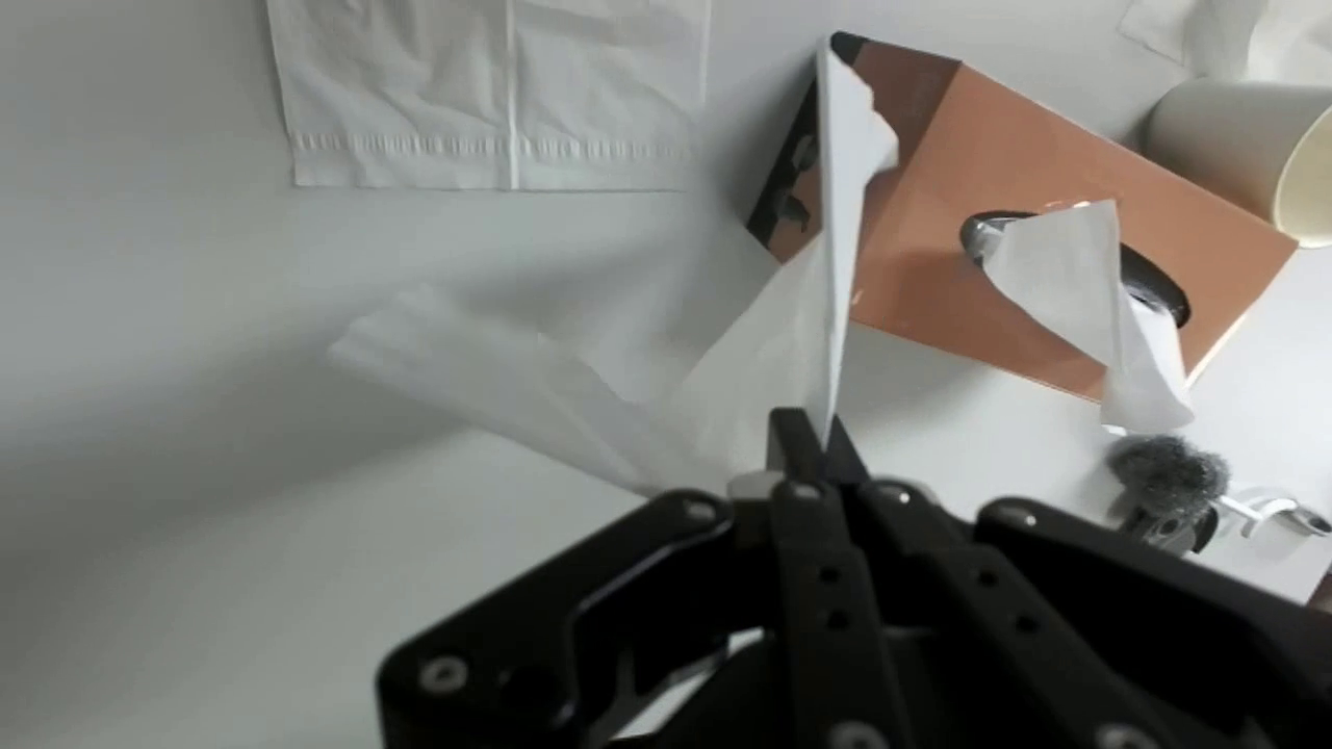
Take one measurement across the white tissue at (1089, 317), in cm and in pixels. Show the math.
True size ~ 10.1 cm
Edge pixels: (1038, 216), (1148, 432)
Size in pixels = sqrt((1148 - 1038)**2 + (432 - 216)**2) = 242 px
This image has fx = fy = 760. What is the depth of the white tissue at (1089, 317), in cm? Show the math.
Depth = focal length * true size / size in pixels = 760 * 10.1 / 242 = 31.7 cm
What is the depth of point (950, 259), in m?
0.347
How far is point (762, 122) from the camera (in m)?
0.418
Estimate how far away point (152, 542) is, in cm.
45.5
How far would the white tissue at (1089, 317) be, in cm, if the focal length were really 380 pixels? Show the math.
Depth = focal length * true size / size in pixels = 380 * 10.1 / 242 = 15.9 cm
